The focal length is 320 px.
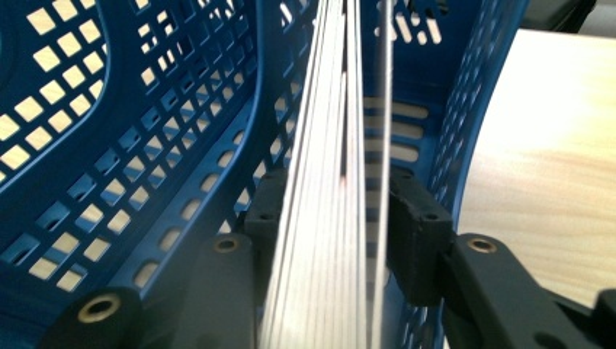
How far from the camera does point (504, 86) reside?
0.926ft

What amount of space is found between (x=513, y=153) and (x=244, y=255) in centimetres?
23.8

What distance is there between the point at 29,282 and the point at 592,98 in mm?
406

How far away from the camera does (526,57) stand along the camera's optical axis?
12.15 inches

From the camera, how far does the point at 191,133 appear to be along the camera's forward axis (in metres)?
0.249

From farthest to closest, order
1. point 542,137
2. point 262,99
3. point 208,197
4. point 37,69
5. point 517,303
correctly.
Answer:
point 542,137
point 37,69
point 262,99
point 208,197
point 517,303

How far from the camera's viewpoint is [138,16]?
0.160 meters

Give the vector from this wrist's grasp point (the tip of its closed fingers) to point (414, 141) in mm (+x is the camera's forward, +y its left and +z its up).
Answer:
(131, -74, 31)

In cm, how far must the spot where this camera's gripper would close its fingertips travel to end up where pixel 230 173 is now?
4.2

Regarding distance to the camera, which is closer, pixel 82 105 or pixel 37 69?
pixel 37 69

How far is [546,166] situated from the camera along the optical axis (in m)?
0.225

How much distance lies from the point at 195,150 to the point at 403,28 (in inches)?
7.26

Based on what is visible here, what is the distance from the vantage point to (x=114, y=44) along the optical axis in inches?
5.96

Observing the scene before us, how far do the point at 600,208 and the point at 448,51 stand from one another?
0.483 ft

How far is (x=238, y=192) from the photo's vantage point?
121mm

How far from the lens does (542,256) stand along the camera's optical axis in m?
0.184

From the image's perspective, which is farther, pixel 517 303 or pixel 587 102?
pixel 587 102

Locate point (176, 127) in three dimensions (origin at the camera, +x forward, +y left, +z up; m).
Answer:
(0.240, 0.100, 0.036)

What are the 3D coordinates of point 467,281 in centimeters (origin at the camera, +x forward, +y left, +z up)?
(6.2, -3.2, -2.1)

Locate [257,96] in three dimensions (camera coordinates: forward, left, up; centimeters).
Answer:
(13.1, 2.0, 3.2)

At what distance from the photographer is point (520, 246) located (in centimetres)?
18.9

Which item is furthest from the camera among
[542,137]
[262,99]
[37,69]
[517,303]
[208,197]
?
[542,137]

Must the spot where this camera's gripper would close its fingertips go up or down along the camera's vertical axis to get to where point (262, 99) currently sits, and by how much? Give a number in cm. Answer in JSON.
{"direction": "up", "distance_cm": 3.8}

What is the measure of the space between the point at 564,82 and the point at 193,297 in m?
0.353

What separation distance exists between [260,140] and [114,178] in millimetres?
92

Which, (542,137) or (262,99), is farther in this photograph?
(542,137)

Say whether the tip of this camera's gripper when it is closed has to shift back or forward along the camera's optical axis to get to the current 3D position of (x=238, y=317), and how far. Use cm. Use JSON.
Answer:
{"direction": "back", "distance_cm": 6.1}
